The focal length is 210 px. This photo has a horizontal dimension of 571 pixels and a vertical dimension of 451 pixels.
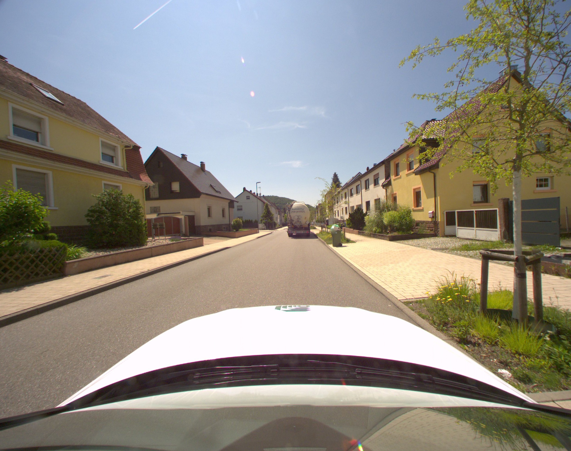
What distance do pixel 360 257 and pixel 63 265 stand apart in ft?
32.4

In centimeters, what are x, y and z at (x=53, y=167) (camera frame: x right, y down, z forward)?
(-1052, -250, 951)

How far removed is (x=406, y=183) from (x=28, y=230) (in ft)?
67.6

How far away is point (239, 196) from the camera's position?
57.5 meters

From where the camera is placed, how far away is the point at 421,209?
1545 centimetres

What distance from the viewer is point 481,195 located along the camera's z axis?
1511 cm

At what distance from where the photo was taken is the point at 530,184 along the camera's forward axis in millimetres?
13006

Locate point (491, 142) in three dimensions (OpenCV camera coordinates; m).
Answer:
(2.62, -1.05, 2.77)

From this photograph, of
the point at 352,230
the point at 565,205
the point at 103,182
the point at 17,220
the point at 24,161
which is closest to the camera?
the point at 17,220

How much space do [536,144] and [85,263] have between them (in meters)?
10.7

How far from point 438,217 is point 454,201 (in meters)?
1.29

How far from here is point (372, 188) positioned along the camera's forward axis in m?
25.2

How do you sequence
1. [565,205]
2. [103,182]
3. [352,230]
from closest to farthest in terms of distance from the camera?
[103,182], [565,205], [352,230]

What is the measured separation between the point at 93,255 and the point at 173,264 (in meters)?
3.12

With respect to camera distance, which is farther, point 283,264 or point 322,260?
point 322,260

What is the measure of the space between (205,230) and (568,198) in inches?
1126

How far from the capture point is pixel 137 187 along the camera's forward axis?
14518mm

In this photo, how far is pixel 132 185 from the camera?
1416cm

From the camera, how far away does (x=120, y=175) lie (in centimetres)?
1280

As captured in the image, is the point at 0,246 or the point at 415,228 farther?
the point at 415,228

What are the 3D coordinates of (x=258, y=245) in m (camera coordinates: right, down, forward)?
(-2.27, 1.54, 15.84)

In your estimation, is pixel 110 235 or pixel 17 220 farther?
pixel 110 235

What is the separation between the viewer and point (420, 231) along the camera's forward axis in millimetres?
14413
